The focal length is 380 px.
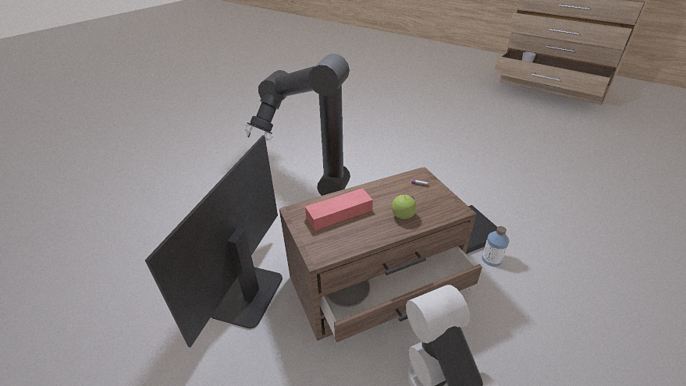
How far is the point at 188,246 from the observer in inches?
35.32

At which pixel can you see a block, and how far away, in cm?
(339, 208), 105.5 cm

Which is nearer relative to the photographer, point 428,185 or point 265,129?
point 428,185

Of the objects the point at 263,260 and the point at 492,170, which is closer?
the point at 263,260

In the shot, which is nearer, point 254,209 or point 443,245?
point 443,245

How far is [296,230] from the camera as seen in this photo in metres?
1.048

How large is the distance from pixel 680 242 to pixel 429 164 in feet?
3.239

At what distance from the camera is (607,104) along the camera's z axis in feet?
7.614

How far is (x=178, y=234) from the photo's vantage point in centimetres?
85.4

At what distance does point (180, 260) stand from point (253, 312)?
39.4 centimetres

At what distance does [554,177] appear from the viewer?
1.738m

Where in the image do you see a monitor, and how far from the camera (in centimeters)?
(221, 251), 104.2 centimeters

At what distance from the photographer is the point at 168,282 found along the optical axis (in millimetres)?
851

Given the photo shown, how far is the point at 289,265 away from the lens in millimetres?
1250

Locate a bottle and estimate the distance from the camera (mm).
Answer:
(495, 247), 1277 mm

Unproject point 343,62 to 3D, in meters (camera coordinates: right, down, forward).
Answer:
(0.002, -0.398, 1.165)

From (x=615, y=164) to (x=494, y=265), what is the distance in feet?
3.252

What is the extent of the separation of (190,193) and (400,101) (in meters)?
1.381

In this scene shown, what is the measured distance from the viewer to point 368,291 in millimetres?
1077

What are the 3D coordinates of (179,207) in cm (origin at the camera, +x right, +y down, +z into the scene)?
(-69.2, 6.3, 161.6)
